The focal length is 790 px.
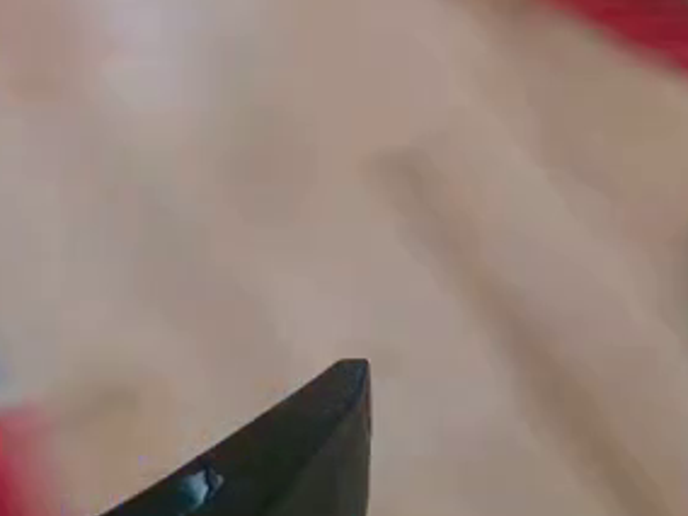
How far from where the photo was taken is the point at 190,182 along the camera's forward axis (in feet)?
0.811

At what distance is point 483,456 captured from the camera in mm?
206

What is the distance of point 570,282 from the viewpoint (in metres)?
0.210

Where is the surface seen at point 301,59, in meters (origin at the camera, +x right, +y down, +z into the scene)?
(-0.012, -0.060, 0.247)

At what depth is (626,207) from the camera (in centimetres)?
21.0

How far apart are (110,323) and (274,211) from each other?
2.26 inches

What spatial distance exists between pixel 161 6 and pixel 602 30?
0.453 ft

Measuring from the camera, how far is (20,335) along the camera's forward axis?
25.0 cm

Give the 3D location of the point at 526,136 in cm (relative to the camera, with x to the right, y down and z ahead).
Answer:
(5.3, -3.5, 22.2)

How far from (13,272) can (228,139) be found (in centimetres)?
7.6

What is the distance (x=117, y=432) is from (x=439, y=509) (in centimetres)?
9.4

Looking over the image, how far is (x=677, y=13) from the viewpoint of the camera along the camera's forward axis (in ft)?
0.700

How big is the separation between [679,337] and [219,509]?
0.165 metres

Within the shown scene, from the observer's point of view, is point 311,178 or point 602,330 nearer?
point 602,330

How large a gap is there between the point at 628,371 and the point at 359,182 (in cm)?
9.3

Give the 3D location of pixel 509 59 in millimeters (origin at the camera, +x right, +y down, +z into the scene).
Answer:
(49, -59, 229)

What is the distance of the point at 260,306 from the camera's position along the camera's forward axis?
0.763ft

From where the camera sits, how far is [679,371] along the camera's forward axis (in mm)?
197

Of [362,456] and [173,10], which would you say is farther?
[173,10]

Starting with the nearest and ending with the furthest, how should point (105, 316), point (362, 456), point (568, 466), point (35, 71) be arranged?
point (362, 456) < point (568, 466) < point (105, 316) < point (35, 71)

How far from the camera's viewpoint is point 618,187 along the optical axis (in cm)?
21.2

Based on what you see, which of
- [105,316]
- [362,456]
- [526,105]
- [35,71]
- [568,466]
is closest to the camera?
[362,456]

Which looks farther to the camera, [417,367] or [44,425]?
[44,425]
